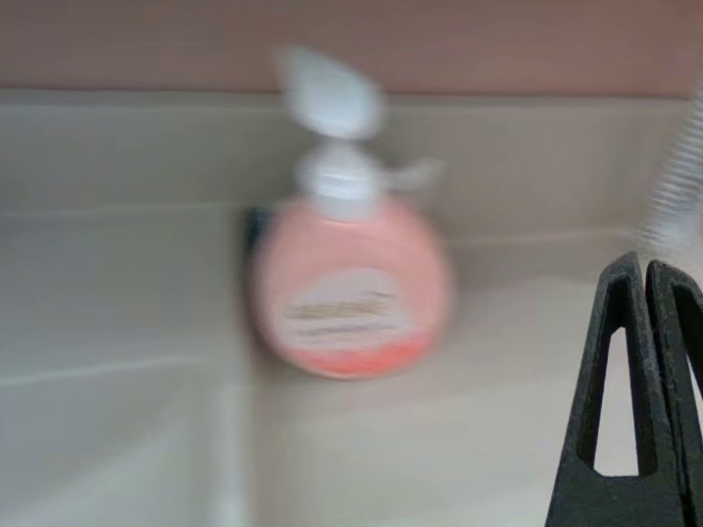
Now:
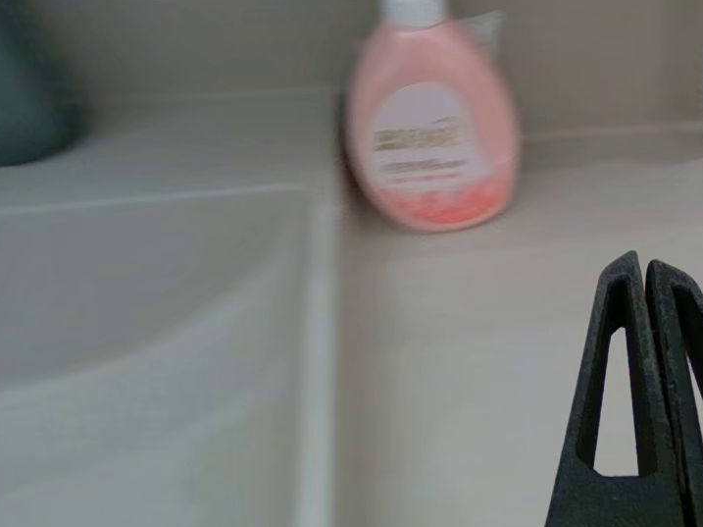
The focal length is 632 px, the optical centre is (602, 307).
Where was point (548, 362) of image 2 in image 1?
out of view
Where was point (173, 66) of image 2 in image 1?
[21, 186]
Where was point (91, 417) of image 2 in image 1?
out of view
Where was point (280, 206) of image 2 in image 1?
[174, 380]
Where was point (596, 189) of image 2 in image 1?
[525, 318]
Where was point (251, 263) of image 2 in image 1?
[136, 435]
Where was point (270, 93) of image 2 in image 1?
[152, 212]
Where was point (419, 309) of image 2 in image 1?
[337, 483]
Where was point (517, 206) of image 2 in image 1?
[441, 341]
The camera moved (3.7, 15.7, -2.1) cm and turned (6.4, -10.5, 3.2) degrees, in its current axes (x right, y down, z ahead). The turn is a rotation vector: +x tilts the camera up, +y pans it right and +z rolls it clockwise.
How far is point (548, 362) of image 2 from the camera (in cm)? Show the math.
Same point in image 1: out of view, so can't triangulate
Depth ≈ 39.5 cm
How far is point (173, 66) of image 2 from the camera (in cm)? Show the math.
Same point in image 1: (21, 186)
Lens distortion: too large to triangulate
Depth ≈ 43.0 cm
